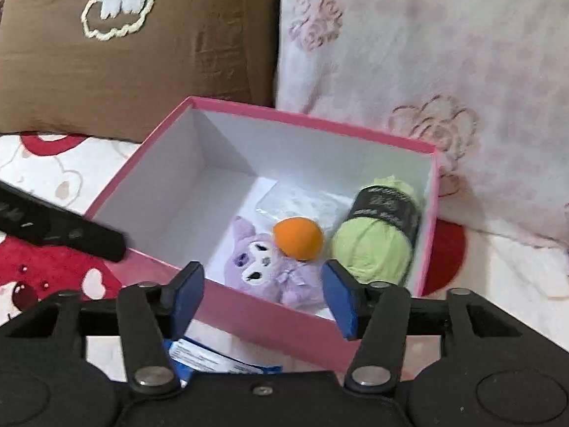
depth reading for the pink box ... 49.9 centimetres
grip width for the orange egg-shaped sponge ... 4.7 centimetres
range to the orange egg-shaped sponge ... 34.1 centimetres
